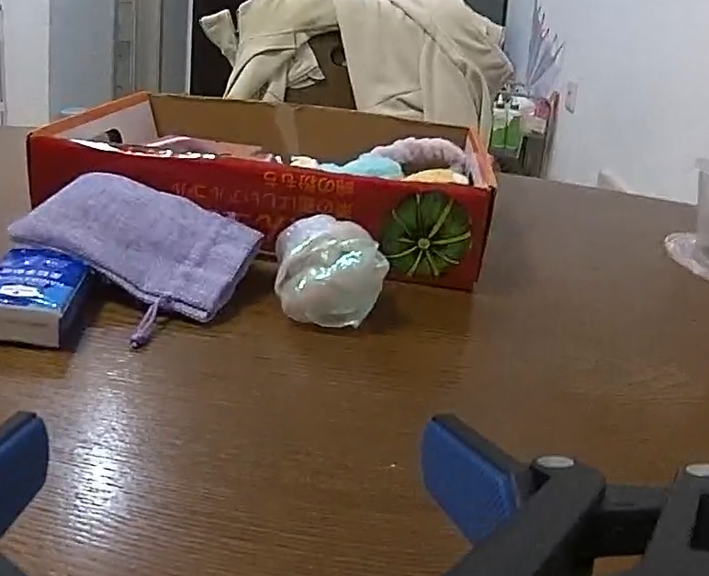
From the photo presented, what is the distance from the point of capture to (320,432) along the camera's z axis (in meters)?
0.297

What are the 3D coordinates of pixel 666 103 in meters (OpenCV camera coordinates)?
(0.636, -0.355, 1.233)

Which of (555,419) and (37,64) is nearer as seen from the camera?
(555,419)

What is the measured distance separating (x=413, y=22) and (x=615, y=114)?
0.619m

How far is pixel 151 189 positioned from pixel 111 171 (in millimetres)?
51

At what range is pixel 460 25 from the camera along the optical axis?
1182 mm

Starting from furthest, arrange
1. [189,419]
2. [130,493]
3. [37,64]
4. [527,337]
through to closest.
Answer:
[37,64] → [527,337] → [189,419] → [130,493]

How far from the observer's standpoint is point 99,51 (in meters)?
3.211

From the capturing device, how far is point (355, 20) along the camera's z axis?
120.8 centimetres

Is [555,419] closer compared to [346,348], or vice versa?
[555,419]

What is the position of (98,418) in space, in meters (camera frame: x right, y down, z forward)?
(-0.110, 0.058, 0.281)

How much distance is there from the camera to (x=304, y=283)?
36.9cm

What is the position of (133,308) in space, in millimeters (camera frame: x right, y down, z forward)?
(-125, 12, 374)

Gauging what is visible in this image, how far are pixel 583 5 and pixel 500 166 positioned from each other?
591 mm

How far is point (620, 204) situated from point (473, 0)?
2.552 metres

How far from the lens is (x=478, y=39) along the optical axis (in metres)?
1.180

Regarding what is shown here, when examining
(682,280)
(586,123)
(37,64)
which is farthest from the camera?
(37,64)

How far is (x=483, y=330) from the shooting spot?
1.330ft

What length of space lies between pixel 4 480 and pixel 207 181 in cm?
35.1

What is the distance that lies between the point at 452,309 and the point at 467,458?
0.311m

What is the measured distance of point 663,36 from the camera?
4.099 feet

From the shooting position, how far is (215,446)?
10.87 inches

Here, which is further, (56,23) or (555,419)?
(56,23)
